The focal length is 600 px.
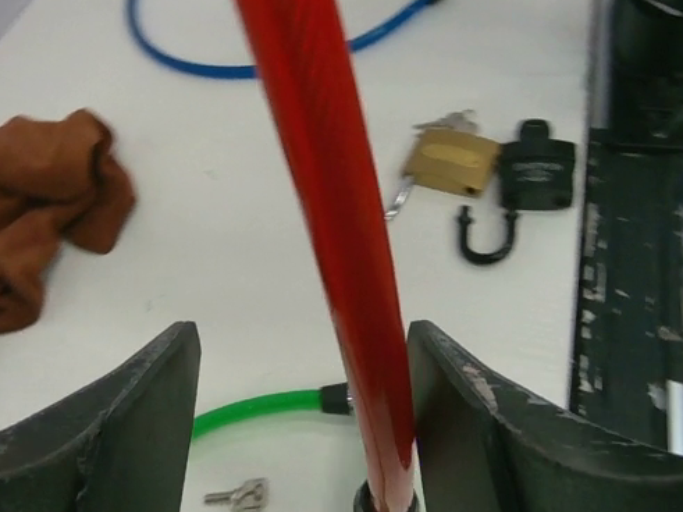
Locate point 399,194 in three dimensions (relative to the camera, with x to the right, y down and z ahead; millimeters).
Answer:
(46, -49, 480)

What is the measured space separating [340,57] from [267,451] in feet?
1.115

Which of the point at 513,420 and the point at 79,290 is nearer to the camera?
the point at 513,420

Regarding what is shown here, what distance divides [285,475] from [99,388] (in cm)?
29.8

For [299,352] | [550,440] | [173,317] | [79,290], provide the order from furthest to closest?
[79,290] > [173,317] > [299,352] > [550,440]

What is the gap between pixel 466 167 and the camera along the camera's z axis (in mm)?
471

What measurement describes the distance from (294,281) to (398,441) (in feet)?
1.081

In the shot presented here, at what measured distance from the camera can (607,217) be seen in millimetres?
441

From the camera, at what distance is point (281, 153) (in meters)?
0.537

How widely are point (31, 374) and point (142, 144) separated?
0.243m

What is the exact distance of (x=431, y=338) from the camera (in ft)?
0.407

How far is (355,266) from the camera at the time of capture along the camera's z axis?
10.0cm

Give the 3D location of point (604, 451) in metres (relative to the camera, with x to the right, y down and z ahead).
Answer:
(0.031, 0.023, 0.073)

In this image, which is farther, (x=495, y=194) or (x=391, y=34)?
(x=391, y=34)

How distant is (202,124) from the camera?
0.579m

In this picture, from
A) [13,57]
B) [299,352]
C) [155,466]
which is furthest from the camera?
[13,57]

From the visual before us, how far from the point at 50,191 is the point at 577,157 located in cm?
42.6

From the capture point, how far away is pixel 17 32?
747mm

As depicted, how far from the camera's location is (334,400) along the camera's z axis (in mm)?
377

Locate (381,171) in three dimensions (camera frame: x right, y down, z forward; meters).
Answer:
(0.033, -0.070, 0.503)

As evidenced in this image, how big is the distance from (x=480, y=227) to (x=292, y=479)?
0.734 feet

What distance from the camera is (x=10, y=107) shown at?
2.145 feet
